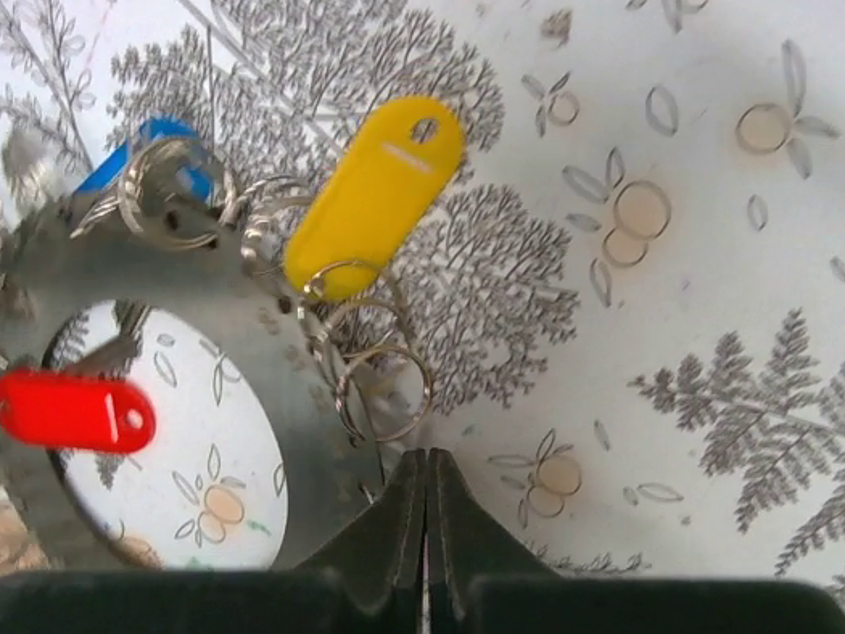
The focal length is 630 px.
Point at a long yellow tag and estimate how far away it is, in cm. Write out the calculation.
Location: (391, 174)
Edges: (331, 264), (439, 102)
Span in the image = sqrt((439 - 331)^2 + (264 - 102)^2) = 195 px
True span ≈ 3.9 cm
Depth = focal length * true span / span in the image = 630 * 3.9 / 195 = 12.6 cm
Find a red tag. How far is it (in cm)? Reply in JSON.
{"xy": [52, 409], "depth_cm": 17.6}
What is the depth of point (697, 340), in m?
0.13
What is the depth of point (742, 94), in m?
0.11
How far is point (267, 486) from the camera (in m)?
0.17
